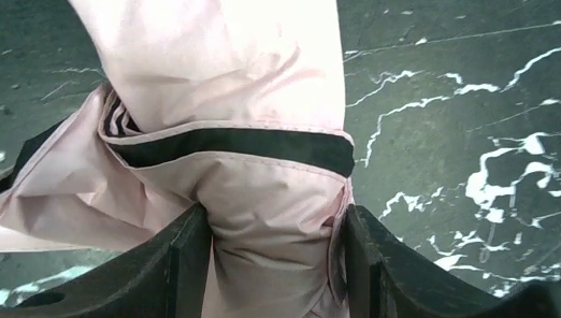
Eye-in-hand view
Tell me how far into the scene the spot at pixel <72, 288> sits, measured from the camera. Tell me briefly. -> Close to 8.3 cm.
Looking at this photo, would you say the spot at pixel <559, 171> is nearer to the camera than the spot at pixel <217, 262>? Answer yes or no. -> No
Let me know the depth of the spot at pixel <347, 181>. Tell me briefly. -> 12.8 cm, roughly.
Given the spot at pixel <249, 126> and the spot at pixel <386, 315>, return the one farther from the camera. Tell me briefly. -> I'd go with the spot at pixel <249, 126>.
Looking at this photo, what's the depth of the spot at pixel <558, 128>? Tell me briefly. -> 19.4 cm, roughly.
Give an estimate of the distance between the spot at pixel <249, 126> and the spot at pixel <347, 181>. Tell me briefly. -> Around 3.1 cm, point to point.
